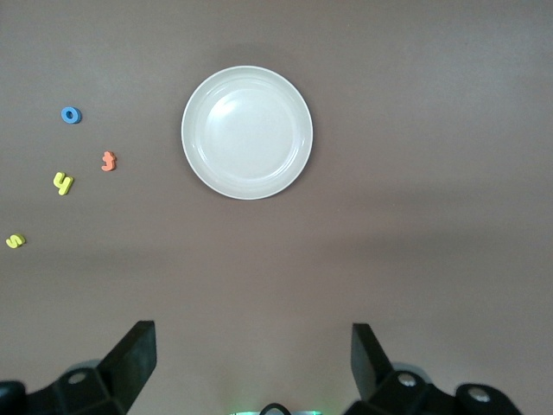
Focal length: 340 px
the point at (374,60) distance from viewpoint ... 20 inches
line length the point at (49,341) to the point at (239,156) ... 20 inches
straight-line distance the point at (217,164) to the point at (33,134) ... 12 inches
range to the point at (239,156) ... 21 inches
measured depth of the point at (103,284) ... 23 inches
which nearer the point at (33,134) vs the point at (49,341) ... the point at (33,134)
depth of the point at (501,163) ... 21 inches
